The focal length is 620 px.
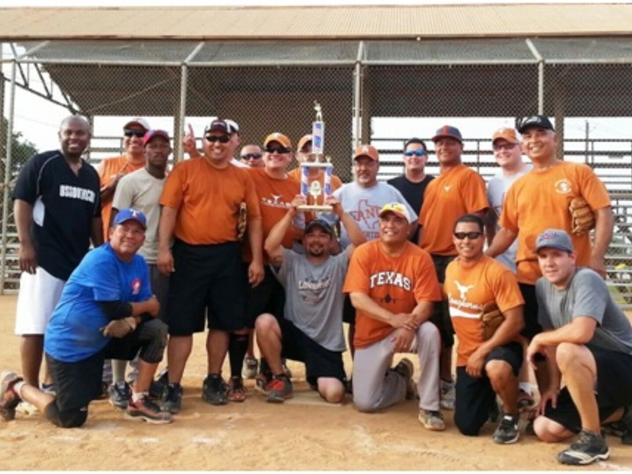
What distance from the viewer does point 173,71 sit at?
1296 centimetres

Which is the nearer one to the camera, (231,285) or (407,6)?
(231,285)

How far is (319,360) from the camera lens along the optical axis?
470cm

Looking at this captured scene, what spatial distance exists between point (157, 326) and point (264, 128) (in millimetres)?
12311

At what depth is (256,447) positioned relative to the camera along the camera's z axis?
3.53m

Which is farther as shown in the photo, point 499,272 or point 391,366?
point 391,366

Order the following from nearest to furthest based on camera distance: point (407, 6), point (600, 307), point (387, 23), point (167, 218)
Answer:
point (600, 307)
point (167, 218)
point (387, 23)
point (407, 6)

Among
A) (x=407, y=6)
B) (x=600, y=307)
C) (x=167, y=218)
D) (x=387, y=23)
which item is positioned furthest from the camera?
(x=407, y=6)

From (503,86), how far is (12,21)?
11129 millimetres

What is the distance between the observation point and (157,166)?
4.61m

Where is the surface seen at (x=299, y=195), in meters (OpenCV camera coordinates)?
(-0.12, -0.31, 4.67)

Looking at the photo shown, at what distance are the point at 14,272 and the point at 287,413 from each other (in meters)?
10.9

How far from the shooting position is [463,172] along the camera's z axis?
183 inches

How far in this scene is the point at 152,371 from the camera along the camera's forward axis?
420 cm

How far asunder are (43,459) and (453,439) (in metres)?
2.33

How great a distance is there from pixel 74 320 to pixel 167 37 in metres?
8.98

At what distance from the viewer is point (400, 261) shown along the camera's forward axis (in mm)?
4351

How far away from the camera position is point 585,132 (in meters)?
15.1

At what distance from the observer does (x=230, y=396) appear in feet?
15.1

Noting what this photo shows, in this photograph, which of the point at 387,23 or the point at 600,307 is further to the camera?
the point at 387,23

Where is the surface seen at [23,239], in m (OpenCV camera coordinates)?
(-1.96, 0.02, 4.17)

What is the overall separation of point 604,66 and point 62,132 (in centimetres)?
1150

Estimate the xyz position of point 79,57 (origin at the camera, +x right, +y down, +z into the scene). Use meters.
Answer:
(-4.21, -3.19, 11.08)
